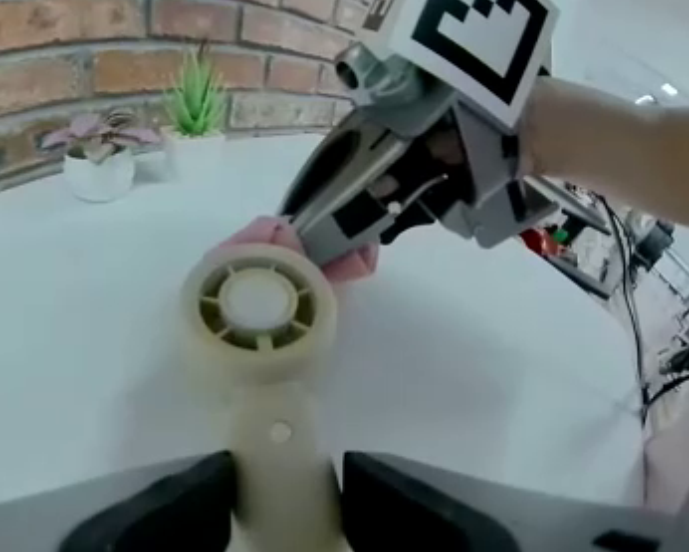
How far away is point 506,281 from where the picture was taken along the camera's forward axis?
12.45 inches

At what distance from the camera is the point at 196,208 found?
24.0 cm

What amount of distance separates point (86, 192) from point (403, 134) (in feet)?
0.792

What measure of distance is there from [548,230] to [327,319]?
4.075 feet

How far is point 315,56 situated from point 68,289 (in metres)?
0.488

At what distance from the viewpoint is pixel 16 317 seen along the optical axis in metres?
0.107

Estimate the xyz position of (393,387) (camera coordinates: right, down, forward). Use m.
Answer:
(0.029, 0.063, 0.166)

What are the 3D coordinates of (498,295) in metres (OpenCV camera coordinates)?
(0.152, 0.017, 0.289)

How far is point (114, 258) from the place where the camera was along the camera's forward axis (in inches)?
6.57

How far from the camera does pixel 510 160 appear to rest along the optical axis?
0.453 ft

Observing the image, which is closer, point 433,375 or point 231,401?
point 231,401

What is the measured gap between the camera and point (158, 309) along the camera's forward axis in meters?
0.150

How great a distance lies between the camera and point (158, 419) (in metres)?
0.106

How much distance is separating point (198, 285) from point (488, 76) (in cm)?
14.8

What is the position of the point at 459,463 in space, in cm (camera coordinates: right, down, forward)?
(6.5, 9.7, 14.2)

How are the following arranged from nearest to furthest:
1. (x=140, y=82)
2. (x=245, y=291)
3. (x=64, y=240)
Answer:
(x=245, y=291) < (x=64, y=240) < (x=140, y=82)

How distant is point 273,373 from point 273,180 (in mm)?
271

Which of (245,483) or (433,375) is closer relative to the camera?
(245,483)

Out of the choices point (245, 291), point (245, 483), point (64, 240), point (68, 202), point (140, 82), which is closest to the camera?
point (245, 483)

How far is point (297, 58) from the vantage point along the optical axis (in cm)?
41.3

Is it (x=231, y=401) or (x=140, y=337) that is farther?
(x=140, y=337)

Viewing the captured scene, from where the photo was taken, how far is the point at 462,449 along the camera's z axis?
14.9 cm

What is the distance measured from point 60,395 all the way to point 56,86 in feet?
0.961
